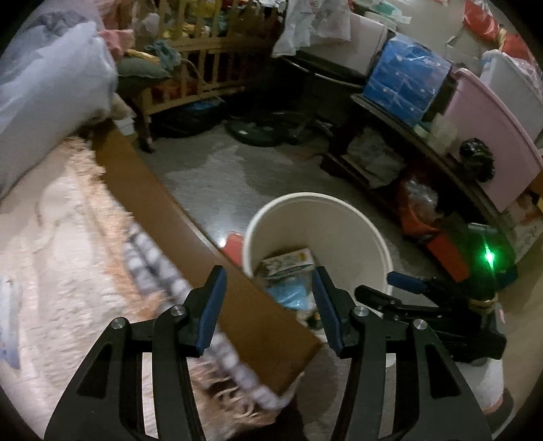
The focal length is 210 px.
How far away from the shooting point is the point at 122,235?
0.158 metres

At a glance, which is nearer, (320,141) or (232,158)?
(232,158)

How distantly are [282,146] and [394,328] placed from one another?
113.1cm

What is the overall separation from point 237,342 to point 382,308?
0.133m

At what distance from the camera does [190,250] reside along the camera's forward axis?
0.634ft

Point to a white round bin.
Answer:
(342, 210)

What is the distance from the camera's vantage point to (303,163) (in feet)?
3.443

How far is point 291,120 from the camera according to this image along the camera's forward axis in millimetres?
1187

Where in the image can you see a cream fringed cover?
(61,244)

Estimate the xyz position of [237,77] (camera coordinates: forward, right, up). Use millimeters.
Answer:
(944, -170, 794)

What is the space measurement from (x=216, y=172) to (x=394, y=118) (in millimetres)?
792

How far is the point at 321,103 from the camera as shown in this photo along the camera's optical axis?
1099 mm

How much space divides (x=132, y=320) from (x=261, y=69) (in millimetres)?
1301

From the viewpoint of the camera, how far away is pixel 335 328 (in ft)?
0.241

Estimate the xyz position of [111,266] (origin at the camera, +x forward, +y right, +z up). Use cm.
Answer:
(14.7, -14.2, -4.1)

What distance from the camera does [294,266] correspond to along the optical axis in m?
0.472

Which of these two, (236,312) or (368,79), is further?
(368,79)

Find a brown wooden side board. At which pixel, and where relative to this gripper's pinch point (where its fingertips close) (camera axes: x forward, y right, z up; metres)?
(162, 210), offset (0.083, -0.118, 0.047)

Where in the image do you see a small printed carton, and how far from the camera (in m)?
(289, 262), 0.481 m

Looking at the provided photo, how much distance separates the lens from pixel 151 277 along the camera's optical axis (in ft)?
0.493

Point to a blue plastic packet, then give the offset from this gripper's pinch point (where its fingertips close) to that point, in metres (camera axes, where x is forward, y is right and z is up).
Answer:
(289, 293), offset (0.314, 0.046, -0.124)

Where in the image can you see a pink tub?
[489,135]

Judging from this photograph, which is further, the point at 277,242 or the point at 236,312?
the point at 277,242
